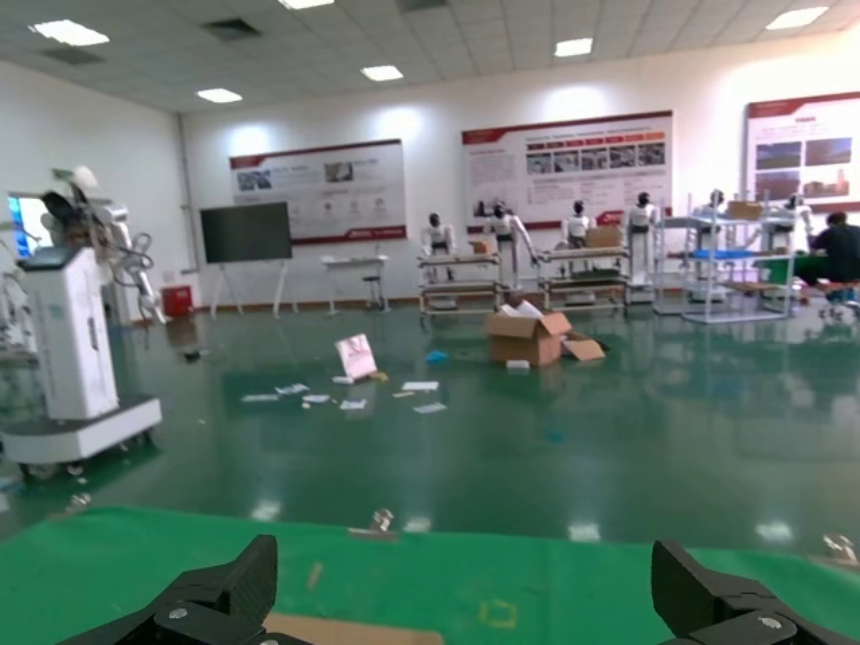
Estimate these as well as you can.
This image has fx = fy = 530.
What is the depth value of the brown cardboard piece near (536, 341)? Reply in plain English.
Along the camera's viewing axis, the brown cardboard piece near (536, 341) is 419.5 cm out.
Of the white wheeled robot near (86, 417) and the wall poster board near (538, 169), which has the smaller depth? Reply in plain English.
Between the white wheeled robot near (86, 417) and the wall poster board near (538, 169), the lens is nearest to the white wheeled robot.
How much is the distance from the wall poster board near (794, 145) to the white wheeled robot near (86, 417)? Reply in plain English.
The Euclidean distance from the wall poster board near (794, 145) to the white wheeled robot near (86, 417) measures 786.5 cm.
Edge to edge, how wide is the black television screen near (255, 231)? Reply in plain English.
The width across the black television screen near (255, 231) works out to 83.1 cm.
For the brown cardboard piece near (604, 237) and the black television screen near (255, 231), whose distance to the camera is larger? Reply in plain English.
Seen from the camera, of the brown cardboard piece near (604, 237) and the black television screen near (255, 231) the further one is the black television screen.
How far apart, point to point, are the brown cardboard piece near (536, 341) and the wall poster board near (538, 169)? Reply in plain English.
The distance of the brown cardboard piece near (536, 341) from the wall poster board near (538, 169) is about 395.9 cm.
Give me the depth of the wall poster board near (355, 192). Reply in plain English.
The depth of the wall poster board near (355, 192) is 776.0 cm.
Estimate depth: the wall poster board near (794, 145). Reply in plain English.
Relative to the camera, the wall poster board near (794, 145) sits at a depth of 650.2 cm.
